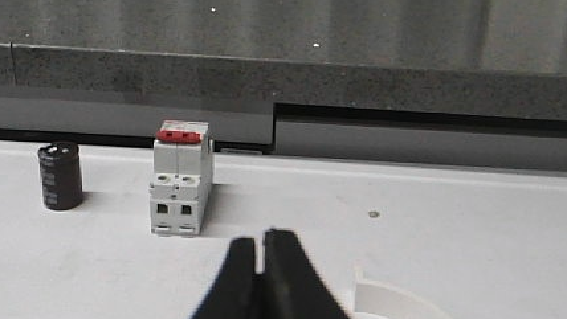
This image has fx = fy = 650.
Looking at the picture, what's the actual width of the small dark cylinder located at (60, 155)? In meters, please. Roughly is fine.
Just about 0.03 meters.
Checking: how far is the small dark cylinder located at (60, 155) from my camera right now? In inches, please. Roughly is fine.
It's about 19 inches away.
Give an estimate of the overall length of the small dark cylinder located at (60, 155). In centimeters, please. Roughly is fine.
5 centimeters.
